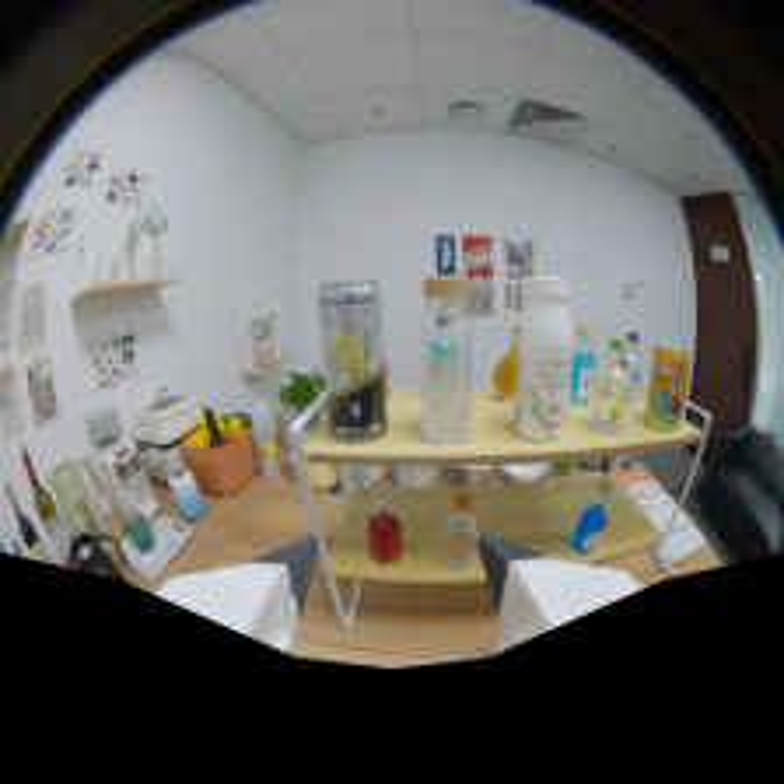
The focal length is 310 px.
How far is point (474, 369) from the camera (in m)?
2.069
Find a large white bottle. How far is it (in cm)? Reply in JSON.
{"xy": [544, 341], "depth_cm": 23.2}
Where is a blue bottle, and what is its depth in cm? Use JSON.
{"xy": [593, 523], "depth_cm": 28.4}
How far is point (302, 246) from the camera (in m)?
1.937
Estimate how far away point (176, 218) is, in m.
0.771
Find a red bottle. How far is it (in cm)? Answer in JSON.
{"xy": [386, 533], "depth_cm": 31.4}
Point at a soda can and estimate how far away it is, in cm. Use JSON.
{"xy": [348, 313], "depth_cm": 24.2}
